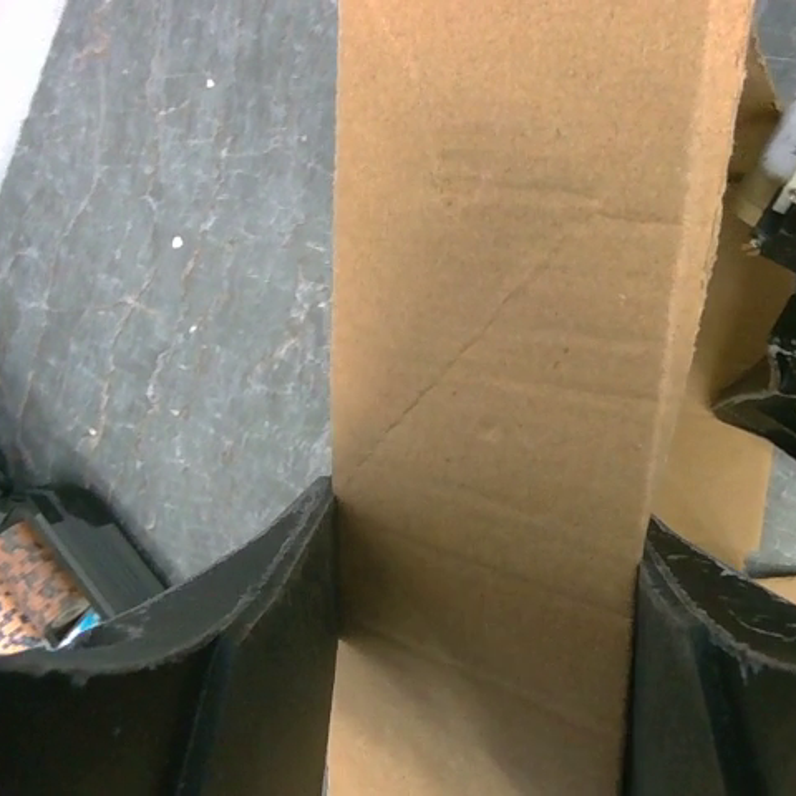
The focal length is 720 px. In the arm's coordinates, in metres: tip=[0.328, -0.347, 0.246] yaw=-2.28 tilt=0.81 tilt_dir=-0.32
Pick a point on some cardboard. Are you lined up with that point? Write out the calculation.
Cardboard: at (534, 115)
Going straight down, the gripper lands at: (471, 489)
Gap right in the picture ≈ 0.025 m
Gap up in the picture ≈ 0.065 m
Picture right, in the arm's axes = (cos(yaw), sin(yaw)) = (cos(-2.28), sin(-2.28)) = (-0.651, -0.759)
Picture up, in the arm's axes = (-sin(yaw), cos(yaw)) = (0.759, -0.651)
Move = gap right · picture right + gap up · picture up = 0.025 · (-0.651, -0.759) + 0.065 · (0.759, -0.651) = (0.033, -0.061) m
New position = tip + move = (0.328, -0.347) + (0.033, -0.061) = (0.361, -0.408) m
Length of the move = √(0.033² + (-0.061)²) = 0.069 m
Lined up (within 0.02 m)? 0.069 ≥ 0.02, so no
